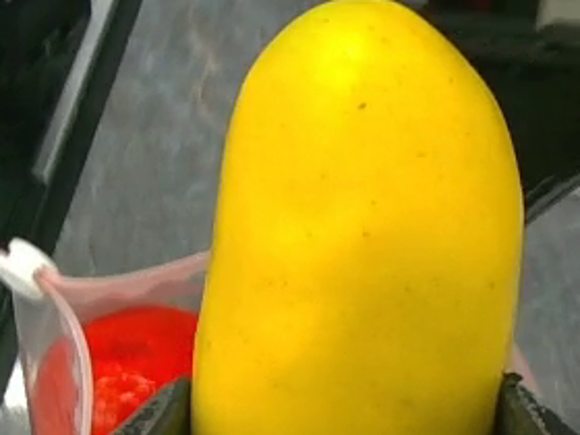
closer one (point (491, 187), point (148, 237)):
Point (491, 187).
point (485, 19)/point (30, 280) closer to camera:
Point (485, 19).
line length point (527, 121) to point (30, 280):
136 mm.
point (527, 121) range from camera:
192 mm.
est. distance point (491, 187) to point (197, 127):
493 mm.
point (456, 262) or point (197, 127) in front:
Point (456, 262).
